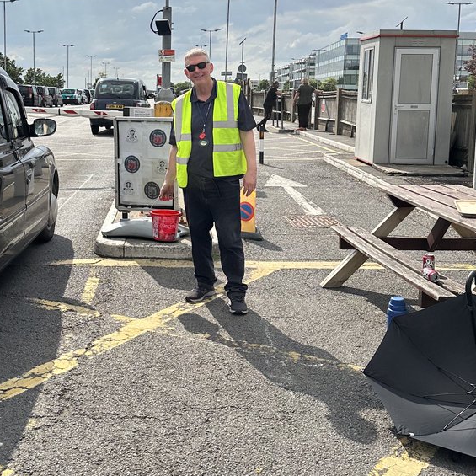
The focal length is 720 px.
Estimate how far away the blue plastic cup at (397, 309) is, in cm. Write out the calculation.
Edges: (401, 296), (387, 327)
Physical span: about 20.4 cm
Apparent span = sqrt((401 - 387)^2 + (327 - 296)^2) = 34 px
Depth = focal length * physical span / apparent span = 720 * 20.4 / 34 = 432.0 cm
